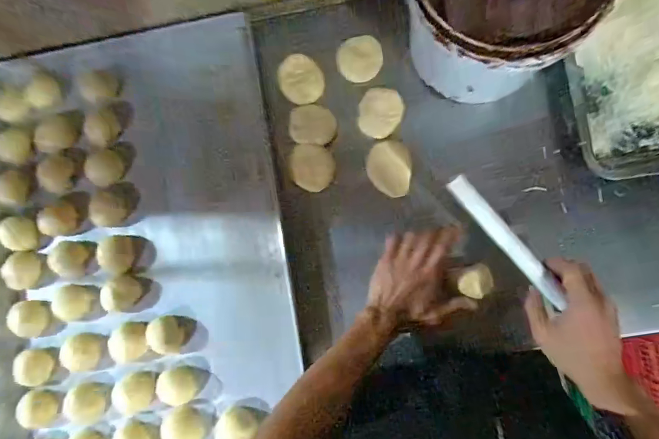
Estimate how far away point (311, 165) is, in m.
0.572
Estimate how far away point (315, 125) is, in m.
0.577
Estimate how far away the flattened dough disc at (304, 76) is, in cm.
59.2
